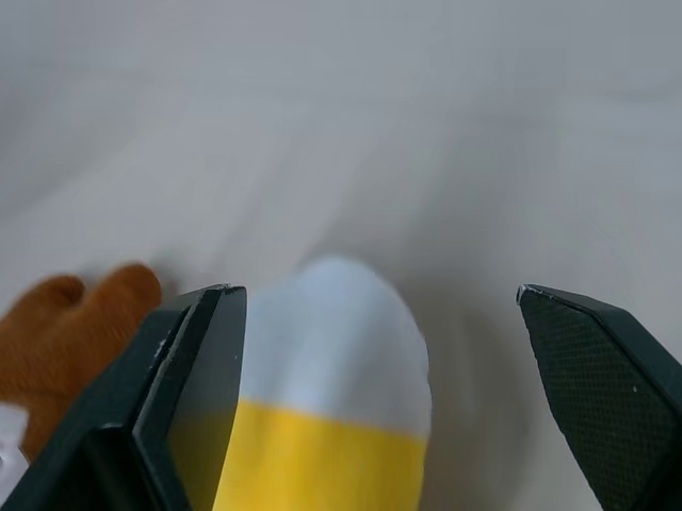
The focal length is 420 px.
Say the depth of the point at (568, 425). ~82 mm.
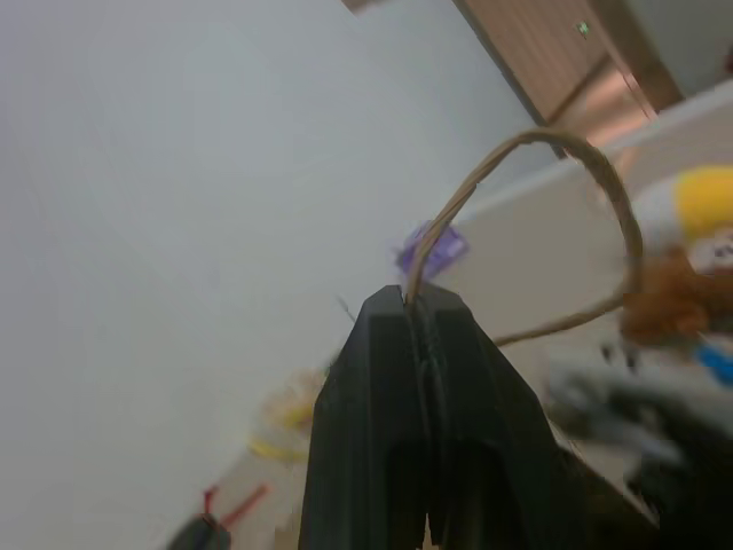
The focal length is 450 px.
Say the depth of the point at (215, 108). ~824 mm.
